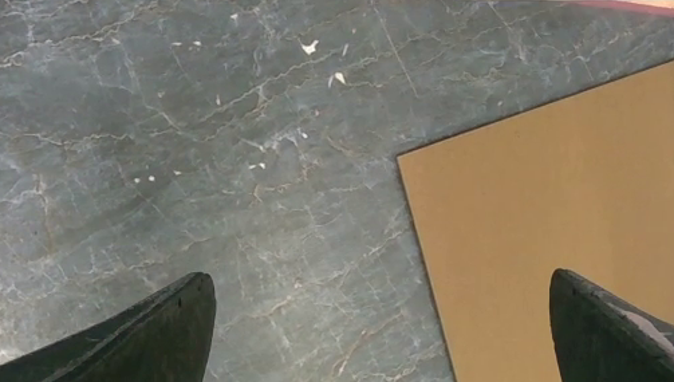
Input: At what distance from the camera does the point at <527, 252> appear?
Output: 16.4 in
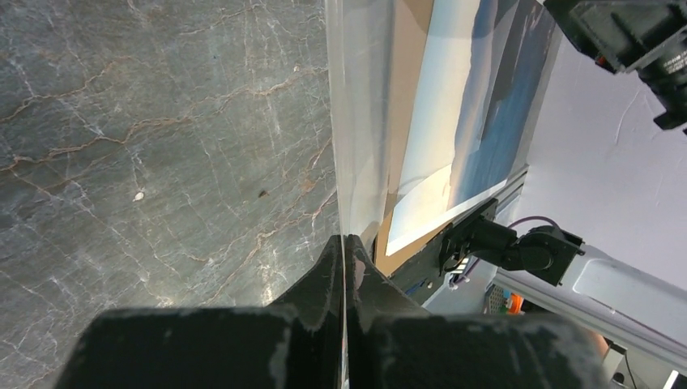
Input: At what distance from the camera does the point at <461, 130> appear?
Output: 15.7 in
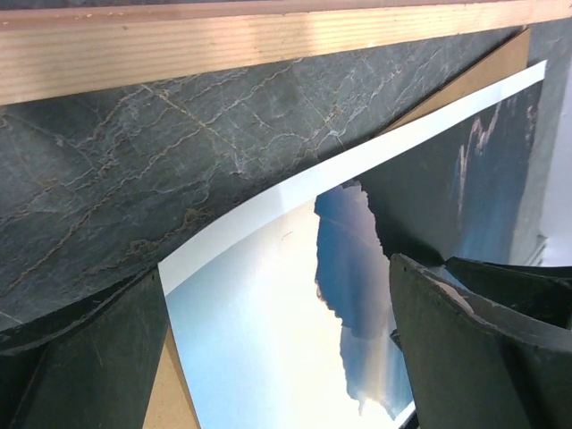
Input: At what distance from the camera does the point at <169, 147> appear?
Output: 5.4 in
